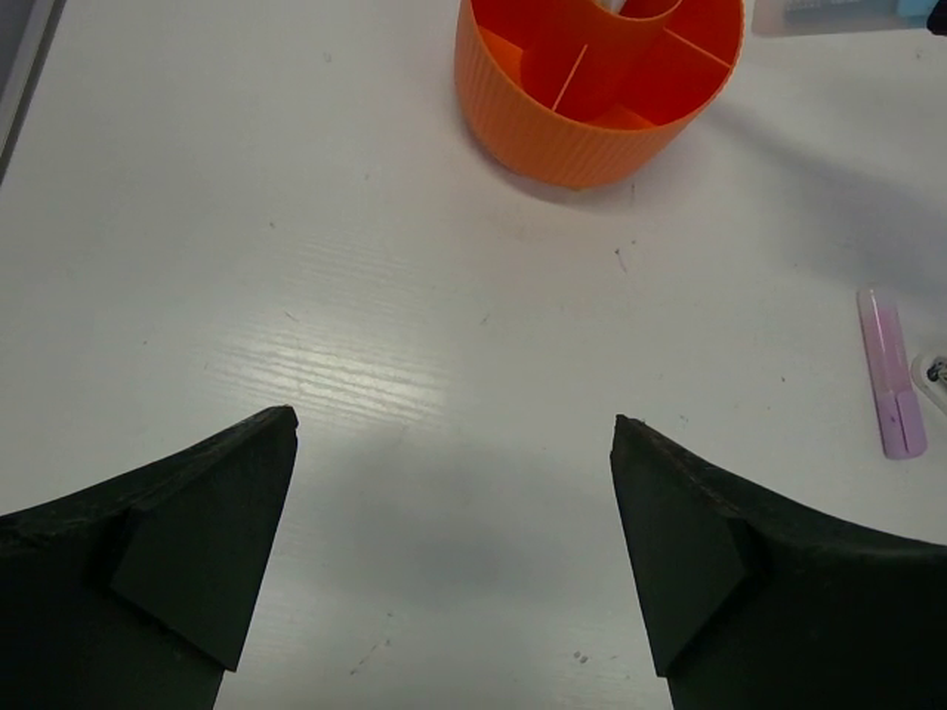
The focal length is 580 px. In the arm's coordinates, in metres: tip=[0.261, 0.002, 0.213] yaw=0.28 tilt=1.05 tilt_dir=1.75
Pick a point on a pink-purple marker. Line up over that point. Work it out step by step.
Pink-purple marker: pixel (895, 400)
Going straight down, the gripper lands at: (407, 442)
Gap right in the image ≈ 0.323 m
Gap up in the image ≈ 0.029 m
Image right, in the arm's axes = (cos(yaw), sin(yaw)) = (cos(0.28), sin(0.28)) = (0.961, 0.276)
Image up, in the arm's axes = (-sin(yaw), cos(yaw)) = (-0.276, 0.961)
Move = gap right × image right + gap up × image up = 0.323 × (0.961, 0.276) + 0.029 × (-0.276, 0.961) = (0.302, 0.117) m
Target = tip + move = (0.261, 0.002) + (0.302, 0.117) = (0.563, 0.119) m
Distance to move = √(0.302² + 0.117²) = 0.324 m
Already lined up (within 0.02 m)? 0.324 ≥ 0.02, so no
